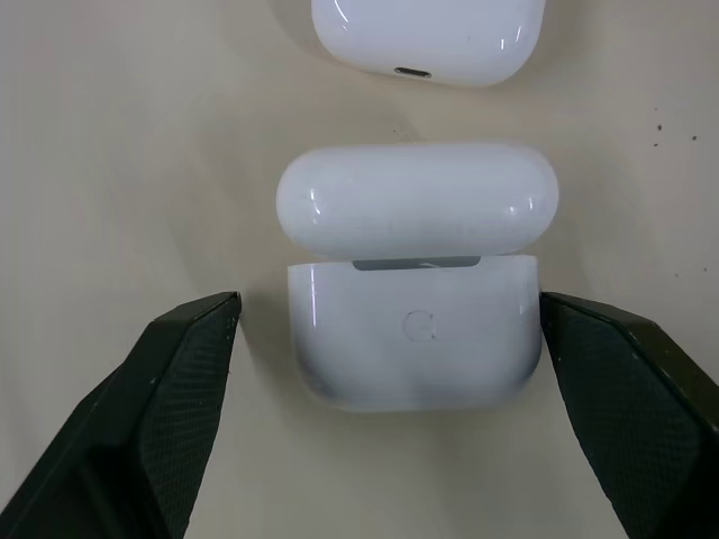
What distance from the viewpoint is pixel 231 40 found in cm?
10.8

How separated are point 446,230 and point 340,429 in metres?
0.052

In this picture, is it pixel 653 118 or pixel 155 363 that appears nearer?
pixel 155 363

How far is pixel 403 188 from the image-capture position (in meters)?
0.072

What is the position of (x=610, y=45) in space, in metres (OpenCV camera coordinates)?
(0.063, -0.056, 0.106)

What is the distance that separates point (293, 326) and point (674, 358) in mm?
66

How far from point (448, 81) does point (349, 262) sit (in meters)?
0.047

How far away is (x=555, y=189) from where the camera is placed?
0.244ft

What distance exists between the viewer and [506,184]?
72 mm

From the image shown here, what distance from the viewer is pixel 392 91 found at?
106 mm

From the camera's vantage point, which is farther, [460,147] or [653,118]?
[653,118]

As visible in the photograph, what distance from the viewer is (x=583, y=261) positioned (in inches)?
4.02

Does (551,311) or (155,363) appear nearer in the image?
(155,363)

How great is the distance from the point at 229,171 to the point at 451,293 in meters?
0.060

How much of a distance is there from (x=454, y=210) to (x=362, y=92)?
5.0 centimetres

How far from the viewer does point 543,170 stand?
74 mm

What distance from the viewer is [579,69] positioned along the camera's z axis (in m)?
0.105

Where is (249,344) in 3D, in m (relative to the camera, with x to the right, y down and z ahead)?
(-0.025, 0.017, 0.102)

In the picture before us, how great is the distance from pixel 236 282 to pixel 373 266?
0.037 metres

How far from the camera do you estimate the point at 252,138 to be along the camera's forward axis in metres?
0.106

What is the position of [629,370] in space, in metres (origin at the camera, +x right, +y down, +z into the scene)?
(0.043, 0.016, 0.068)
